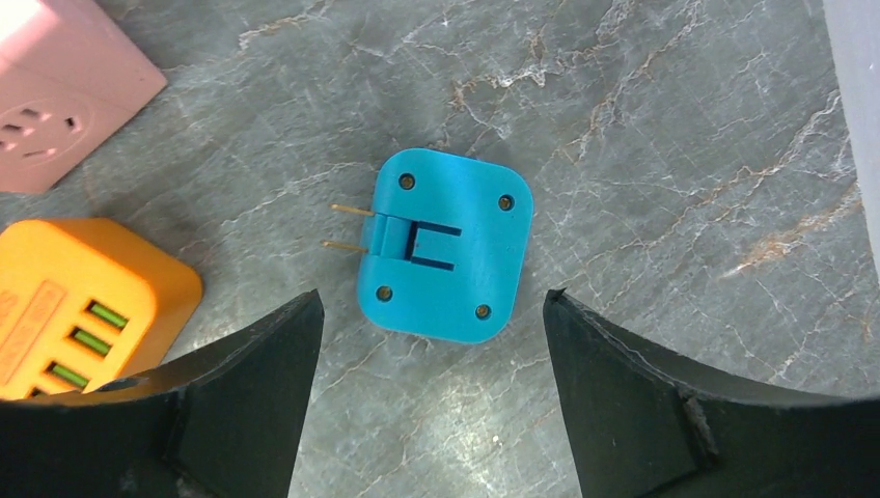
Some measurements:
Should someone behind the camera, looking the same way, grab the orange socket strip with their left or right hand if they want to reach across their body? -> right
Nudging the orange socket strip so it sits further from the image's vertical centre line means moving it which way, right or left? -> left
